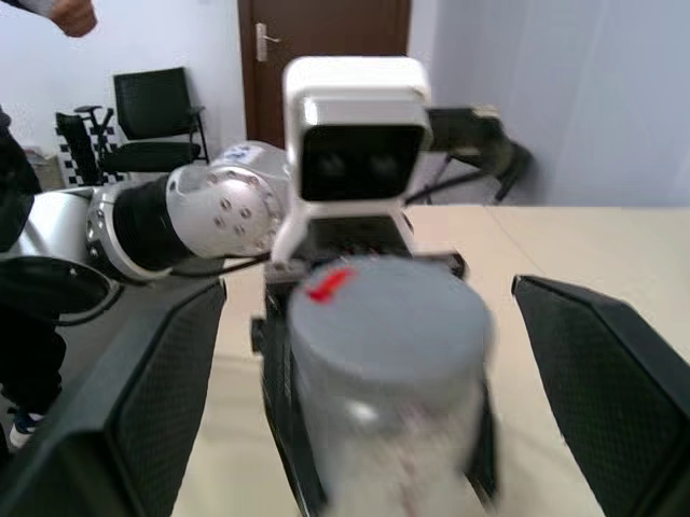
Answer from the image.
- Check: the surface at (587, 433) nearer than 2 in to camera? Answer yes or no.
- no
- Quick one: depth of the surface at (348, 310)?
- 9.5 cm
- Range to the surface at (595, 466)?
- 7.2 cm
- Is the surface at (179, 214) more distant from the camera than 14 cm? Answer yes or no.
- yes
